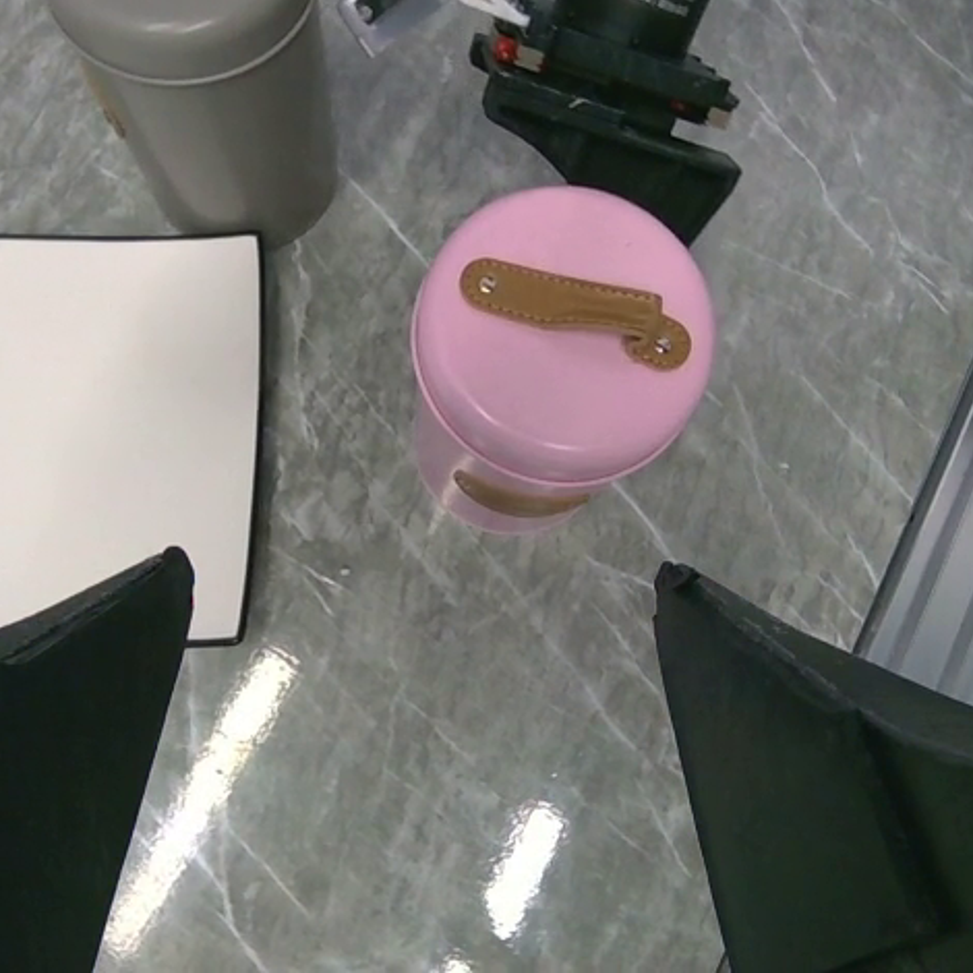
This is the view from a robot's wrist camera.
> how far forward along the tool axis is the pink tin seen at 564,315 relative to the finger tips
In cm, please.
About 11.5 centimeters.
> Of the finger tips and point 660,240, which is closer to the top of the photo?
Point 660,240 is closer to the top edge than the finger tips.
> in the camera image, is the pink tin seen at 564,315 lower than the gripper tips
No.
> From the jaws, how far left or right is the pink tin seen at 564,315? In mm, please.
About 38 millimeters to the right, I think.
